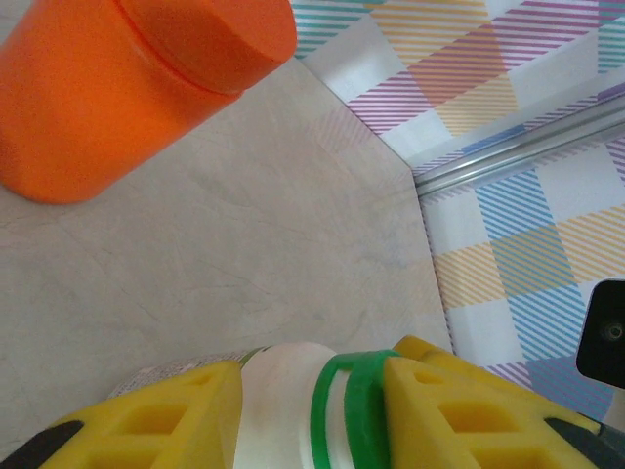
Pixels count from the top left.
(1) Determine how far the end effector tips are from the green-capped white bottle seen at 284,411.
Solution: Close to 1.2 cm.
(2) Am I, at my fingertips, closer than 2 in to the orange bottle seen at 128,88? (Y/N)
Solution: N
